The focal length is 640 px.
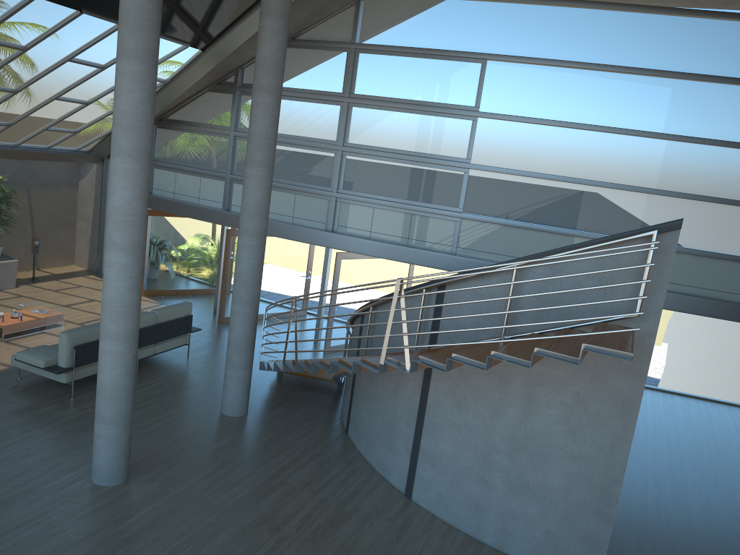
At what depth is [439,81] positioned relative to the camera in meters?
11.3

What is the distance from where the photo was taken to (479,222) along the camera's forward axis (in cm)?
1142

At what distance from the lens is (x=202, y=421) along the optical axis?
8.65 metres

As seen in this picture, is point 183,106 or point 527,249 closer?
point 527,249

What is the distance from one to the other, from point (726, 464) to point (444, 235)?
574 cm

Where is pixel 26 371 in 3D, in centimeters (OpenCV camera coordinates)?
(-508, 139, 948)

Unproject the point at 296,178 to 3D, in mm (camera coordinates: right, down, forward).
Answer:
(-1445, -1943, 12622)

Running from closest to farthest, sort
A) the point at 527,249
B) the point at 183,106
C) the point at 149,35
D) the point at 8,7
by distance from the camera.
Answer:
1. the point at 149,35
2. the point at 8,7
3. the point at 527,249
4. the point at 183,106

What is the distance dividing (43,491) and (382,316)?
13.6ft

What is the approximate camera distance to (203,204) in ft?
45.2

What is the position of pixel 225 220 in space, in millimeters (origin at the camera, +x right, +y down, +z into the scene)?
(-2973, -1164, 13149)

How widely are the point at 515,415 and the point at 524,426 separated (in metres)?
0.14

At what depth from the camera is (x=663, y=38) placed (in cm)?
1028

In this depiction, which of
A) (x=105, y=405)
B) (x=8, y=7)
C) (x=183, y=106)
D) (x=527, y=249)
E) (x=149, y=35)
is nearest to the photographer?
(x=149, y=35)

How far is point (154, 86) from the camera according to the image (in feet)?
20.3

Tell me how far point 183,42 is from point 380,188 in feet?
13.9

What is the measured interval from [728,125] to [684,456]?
5.26 metres

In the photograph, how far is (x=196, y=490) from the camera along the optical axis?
275 inches

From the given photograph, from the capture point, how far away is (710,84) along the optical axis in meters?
10.2

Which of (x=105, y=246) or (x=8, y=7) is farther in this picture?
(x=8, y=7)

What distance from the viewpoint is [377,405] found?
7.98 metres

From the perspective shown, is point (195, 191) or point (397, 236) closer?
point (397, 236)

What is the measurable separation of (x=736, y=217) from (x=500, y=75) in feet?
14.8
